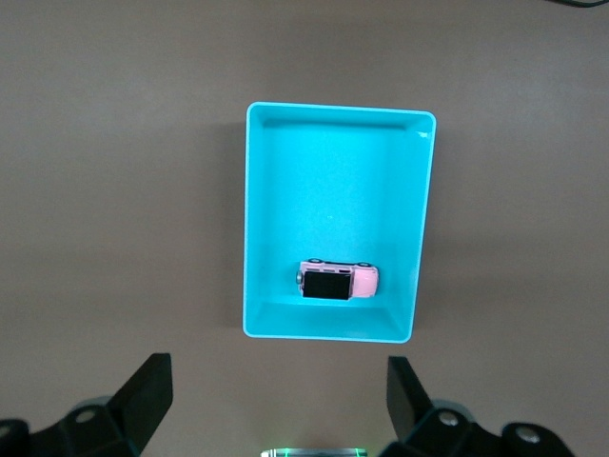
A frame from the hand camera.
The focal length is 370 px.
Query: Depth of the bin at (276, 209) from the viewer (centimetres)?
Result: 58.5 centimetres or so.
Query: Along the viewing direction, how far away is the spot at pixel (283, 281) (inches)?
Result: 24.0 inches.
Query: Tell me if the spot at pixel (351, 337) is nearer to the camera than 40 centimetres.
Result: Nope.
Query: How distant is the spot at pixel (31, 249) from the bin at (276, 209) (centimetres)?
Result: Approximately 40.9 centimetres.
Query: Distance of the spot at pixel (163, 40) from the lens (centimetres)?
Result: Somewhere near 54.0 centimetres.
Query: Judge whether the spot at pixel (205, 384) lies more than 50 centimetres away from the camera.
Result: Yep.
